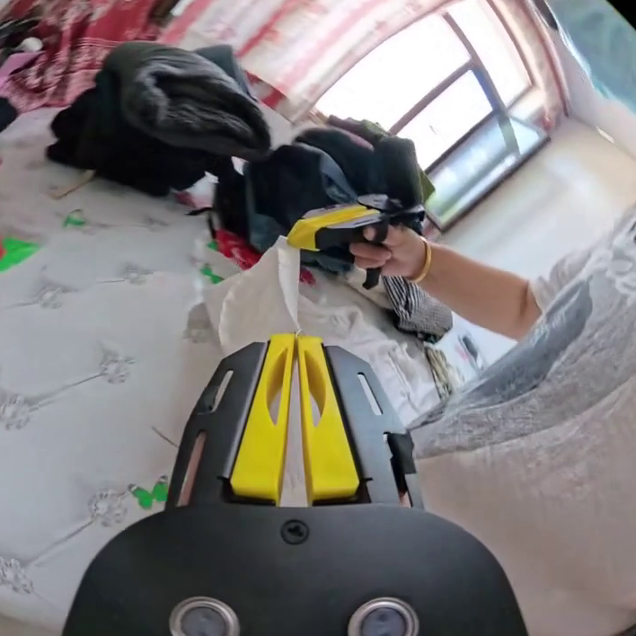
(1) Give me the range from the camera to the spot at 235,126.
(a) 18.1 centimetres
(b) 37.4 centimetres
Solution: b
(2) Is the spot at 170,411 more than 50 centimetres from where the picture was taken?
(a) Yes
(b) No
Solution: b
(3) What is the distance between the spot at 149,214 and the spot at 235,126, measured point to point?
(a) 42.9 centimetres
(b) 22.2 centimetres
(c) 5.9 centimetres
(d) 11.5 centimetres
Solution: b
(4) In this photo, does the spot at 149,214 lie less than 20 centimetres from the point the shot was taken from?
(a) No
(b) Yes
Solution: a
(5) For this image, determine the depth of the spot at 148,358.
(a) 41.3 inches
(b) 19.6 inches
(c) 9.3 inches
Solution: c
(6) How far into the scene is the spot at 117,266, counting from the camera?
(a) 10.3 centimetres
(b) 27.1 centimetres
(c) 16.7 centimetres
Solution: b
